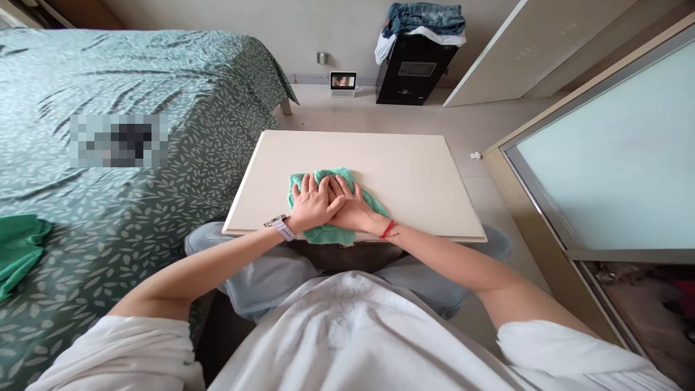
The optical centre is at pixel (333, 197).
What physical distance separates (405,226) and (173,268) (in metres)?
0.351

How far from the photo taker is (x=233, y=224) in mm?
346

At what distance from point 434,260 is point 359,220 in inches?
5.72

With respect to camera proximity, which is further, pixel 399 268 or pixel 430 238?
pixel 399 268

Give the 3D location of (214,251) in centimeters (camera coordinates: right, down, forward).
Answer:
(-17.2, 10.4, 24.4)

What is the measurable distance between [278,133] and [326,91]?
1370 millimetres

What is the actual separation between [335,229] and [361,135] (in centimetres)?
37.4

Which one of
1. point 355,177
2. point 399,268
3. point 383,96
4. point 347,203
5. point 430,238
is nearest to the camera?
point 430,238

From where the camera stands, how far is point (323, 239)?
331 mm

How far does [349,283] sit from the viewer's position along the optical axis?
0.365 metres

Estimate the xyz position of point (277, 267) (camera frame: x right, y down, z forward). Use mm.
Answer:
(-131, 219, 398)

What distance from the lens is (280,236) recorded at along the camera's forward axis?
280mm

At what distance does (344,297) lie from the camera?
303mm

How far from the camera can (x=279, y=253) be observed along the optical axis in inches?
17.59

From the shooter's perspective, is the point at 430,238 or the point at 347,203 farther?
the point at 347,203

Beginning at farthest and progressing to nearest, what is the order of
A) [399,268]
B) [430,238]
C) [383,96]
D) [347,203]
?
[383,96] > [399,268] > [347,203] > [430,238]

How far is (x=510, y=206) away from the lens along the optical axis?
44.38 inches

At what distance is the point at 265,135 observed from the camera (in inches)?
19.07

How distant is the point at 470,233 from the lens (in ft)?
1.189

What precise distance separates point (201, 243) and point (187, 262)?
0.160m

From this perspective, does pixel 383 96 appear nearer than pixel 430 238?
No

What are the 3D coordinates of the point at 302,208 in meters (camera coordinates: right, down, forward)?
(-0.059, 0.027, 0.321)

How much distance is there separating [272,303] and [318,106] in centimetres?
164.3
